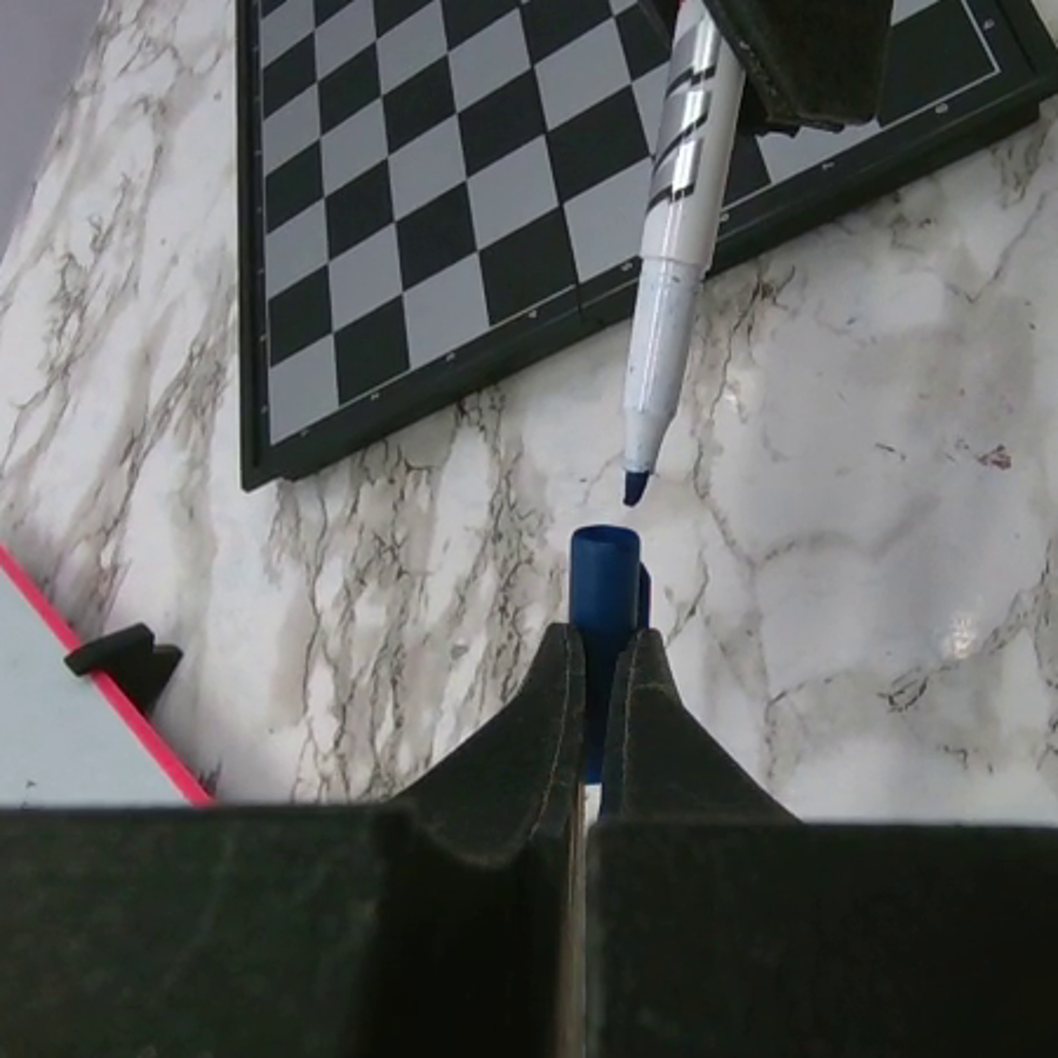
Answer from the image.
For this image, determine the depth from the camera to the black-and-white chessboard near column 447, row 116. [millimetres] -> 368
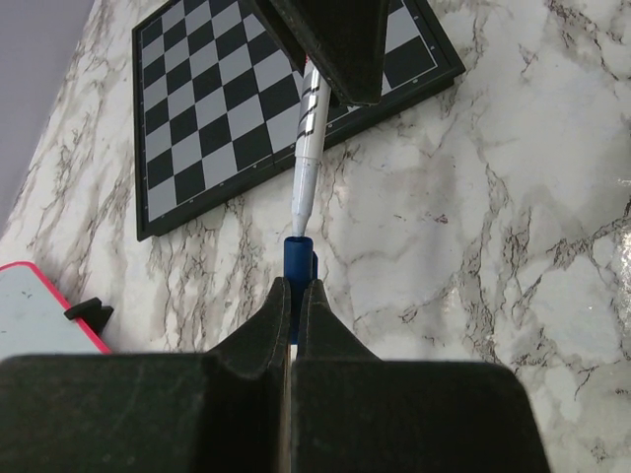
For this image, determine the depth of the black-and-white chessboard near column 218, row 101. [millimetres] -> 375
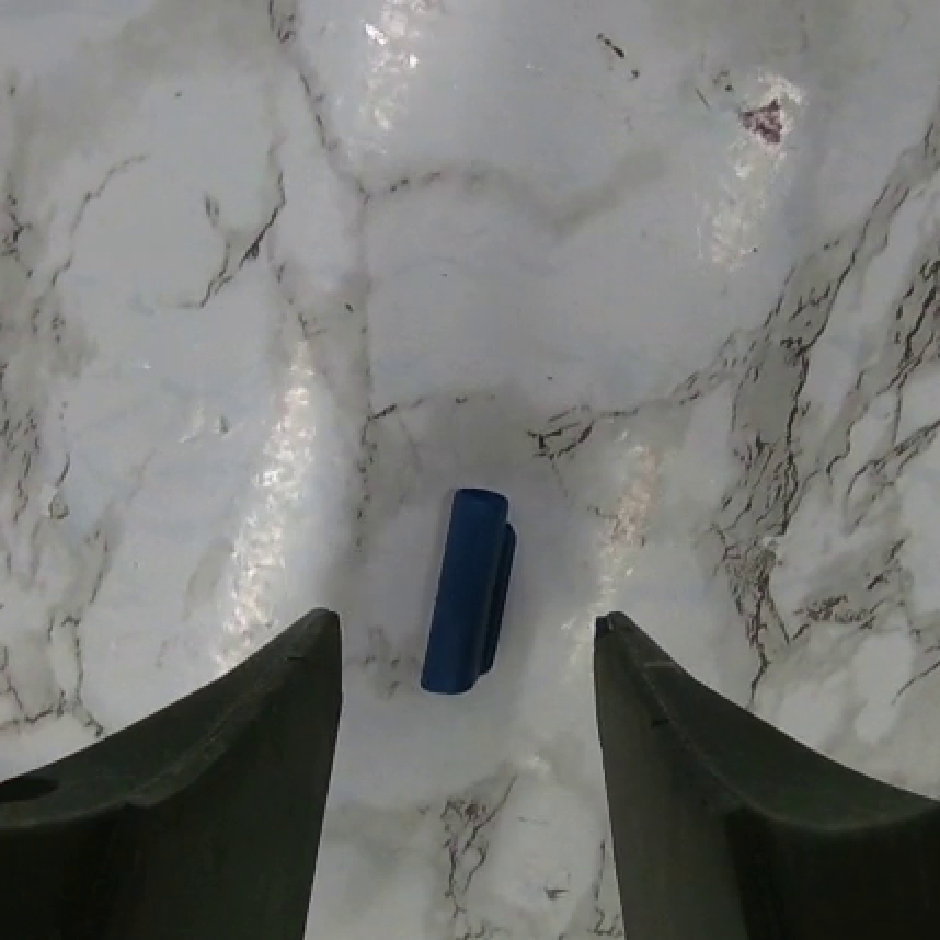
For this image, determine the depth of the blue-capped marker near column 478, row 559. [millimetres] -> 170
